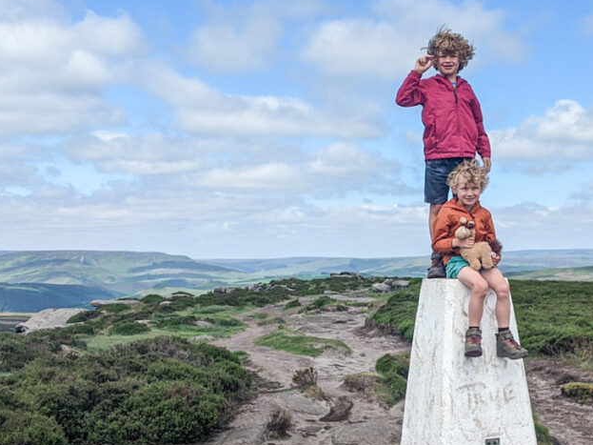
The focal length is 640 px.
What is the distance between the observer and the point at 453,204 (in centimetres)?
710

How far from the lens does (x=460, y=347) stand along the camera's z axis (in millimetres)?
6634

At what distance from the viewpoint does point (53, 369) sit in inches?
655

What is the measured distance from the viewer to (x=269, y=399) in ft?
55.2

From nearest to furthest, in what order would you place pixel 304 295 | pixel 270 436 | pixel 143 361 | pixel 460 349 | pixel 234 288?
pixel 460 349
pixel 270 436
pixel 143 361
pixel 304 295
pixel 234 288

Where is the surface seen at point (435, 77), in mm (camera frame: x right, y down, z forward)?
(1582, -1639, 7596)

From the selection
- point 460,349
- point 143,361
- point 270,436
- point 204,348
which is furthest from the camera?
point 204,348

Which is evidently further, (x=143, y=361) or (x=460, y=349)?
(x=143, y=361)

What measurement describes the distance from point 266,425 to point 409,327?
15.4 m

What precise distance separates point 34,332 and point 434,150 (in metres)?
27.3

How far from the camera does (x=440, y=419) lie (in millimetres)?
6494

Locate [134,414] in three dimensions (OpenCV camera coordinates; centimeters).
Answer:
(-350, 416, 1353)

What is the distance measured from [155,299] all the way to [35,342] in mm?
22621

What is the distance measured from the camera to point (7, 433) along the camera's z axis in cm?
1182

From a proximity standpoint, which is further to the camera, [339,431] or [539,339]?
[539,339]

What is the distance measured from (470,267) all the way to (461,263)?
12 centimetres

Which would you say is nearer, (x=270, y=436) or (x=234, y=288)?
(x=270, y=436)

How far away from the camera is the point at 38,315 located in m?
42.0

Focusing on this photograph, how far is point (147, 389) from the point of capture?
14.3 metres

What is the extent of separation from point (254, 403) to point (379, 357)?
831cm

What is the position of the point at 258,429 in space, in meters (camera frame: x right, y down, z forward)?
(-0.83, 4.51, 13.72)

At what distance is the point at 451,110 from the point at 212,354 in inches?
591

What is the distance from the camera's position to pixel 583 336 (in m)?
21.8
